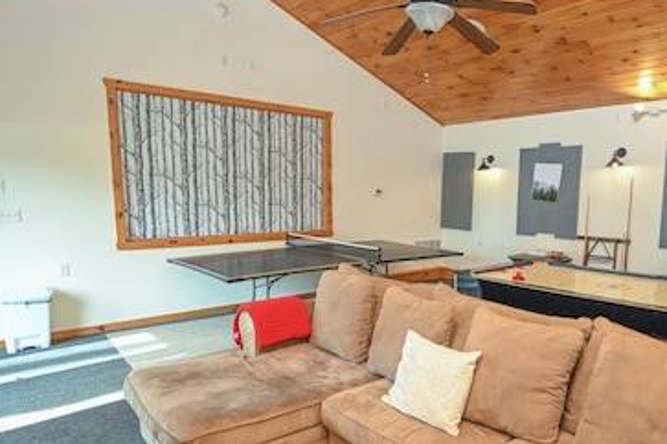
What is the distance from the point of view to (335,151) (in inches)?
270

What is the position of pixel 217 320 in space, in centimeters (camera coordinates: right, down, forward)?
(-124, 113, 575)

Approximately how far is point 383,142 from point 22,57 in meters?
4.18

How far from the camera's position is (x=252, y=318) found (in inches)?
122

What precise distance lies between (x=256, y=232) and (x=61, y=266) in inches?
78.7

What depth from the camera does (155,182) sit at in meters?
5.61

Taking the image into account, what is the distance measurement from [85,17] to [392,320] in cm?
435

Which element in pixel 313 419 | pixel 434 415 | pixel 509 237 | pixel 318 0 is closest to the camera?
pixel 434 415

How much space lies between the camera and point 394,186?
7549 millimetres

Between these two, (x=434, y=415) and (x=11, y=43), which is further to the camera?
(x=11, y=43)

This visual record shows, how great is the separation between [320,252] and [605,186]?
3727 mm

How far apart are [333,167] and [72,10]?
3.17 m

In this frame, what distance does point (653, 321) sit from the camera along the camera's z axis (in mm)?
2858

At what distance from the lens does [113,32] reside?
532 cm

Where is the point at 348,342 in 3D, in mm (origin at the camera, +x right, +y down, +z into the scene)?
(108, 725, 2915)

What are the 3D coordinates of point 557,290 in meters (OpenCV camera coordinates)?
(1.67, 0.51, 3.39)

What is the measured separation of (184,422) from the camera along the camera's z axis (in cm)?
221

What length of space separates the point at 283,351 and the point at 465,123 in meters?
5.77

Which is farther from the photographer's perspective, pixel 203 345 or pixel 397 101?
pixel 397 101

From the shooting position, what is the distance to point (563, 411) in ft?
6.22

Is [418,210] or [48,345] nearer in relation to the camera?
[48,345]

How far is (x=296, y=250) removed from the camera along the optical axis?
592cm

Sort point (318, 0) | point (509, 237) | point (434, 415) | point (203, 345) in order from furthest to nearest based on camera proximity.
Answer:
point (509, 237)
point (318, 0)
point (203, 345)
point (434, 415)
